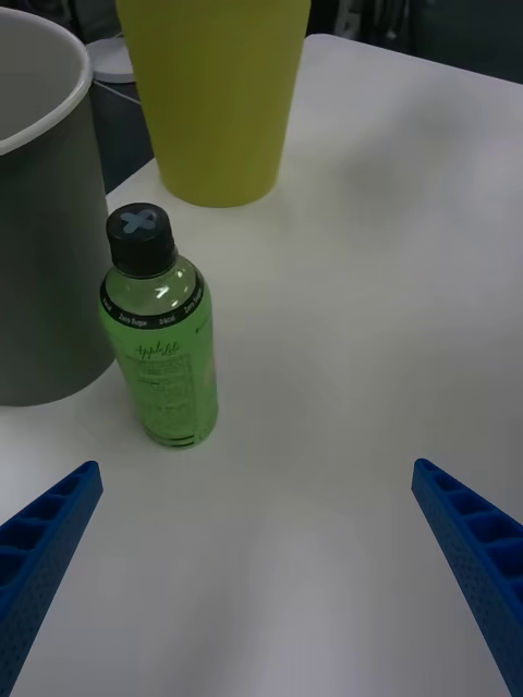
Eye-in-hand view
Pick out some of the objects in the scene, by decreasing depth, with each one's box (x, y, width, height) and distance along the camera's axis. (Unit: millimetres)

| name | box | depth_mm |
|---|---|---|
| yellow bin | [118, 0, 193, 207] | 401 |
| gray bin | [0, 8, 113, 397] | 267 |
| green bottle | [99, 204, 119, 244] | 219 |

